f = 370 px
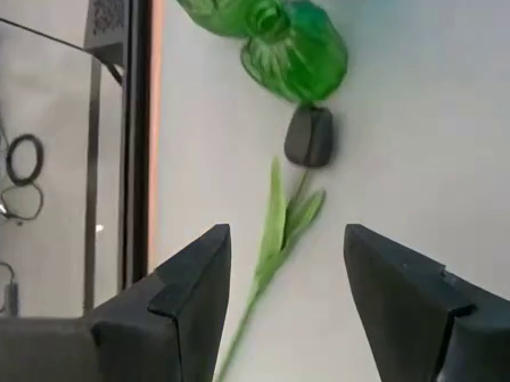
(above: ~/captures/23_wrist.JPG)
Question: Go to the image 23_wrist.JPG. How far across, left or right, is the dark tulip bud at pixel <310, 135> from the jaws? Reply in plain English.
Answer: The off-center distance of the dark tulip bud at pixel <310, 135> from the gripper centerline is 0.025 metres right.

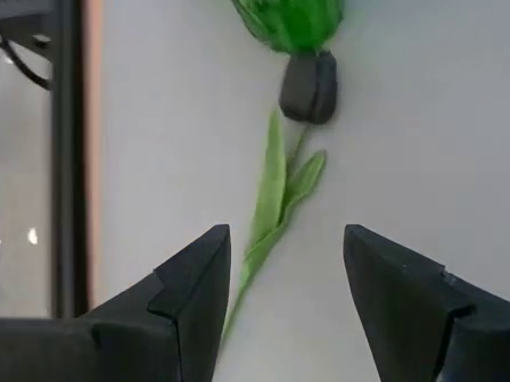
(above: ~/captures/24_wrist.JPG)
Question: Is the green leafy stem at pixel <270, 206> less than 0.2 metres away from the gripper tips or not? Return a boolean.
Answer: True

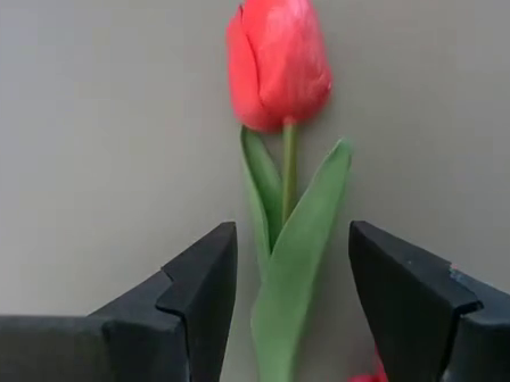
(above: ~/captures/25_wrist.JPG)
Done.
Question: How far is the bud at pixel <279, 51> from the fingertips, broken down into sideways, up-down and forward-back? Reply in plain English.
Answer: Getting the fingertips onto the bud at pixel <279, 51> requires moving 0.004 metres left, 0.054 metres up and 0.018 metres forward.

